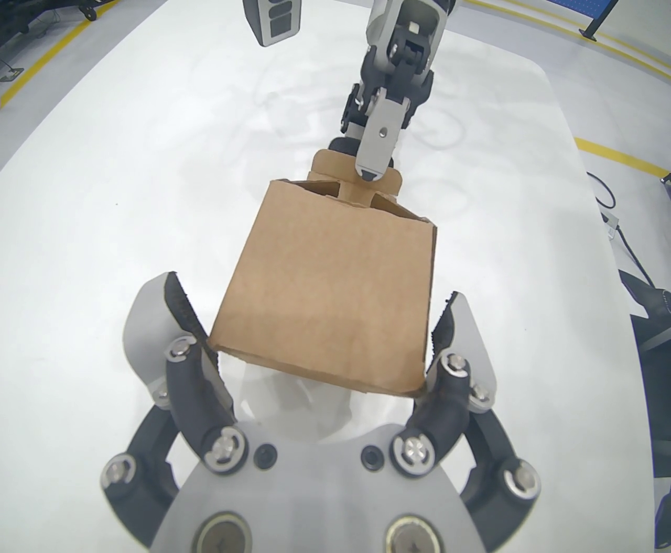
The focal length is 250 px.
### How much further from the lens than the point at (321, 493) is the point at (499, 346) in inches?
approximately 5.2 inches

### How much further from the lens than the point at (87, 183) is the point at (575, 72) in inches?
approximately 53.4 inches

### How much further from the lens than the point at (219, 344) is the point at (584, 113) in inches?
approximately 50.2 inches

### How far from the camera would you say the point at (246, 210) is in inches?
approximately 8.1 inches

### how far is it the point at (87, 183) to the point at (499, 346)
Give it in inches.
approximately 14.1 inches

### In three-dimensional space, how far apart are the point at (584, 113) and the point at (575, 72) in inches?
approximately 21.9 inches

